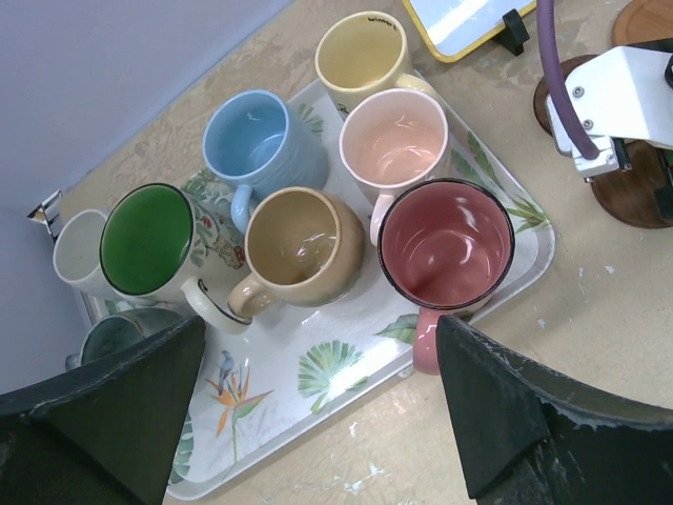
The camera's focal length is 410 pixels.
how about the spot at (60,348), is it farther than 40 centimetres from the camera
Yes.
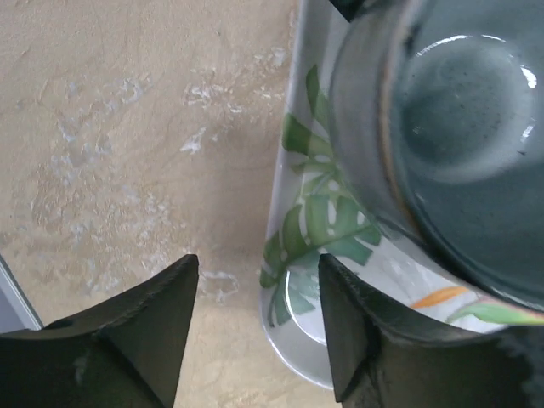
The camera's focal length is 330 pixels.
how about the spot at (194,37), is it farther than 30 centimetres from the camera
No.
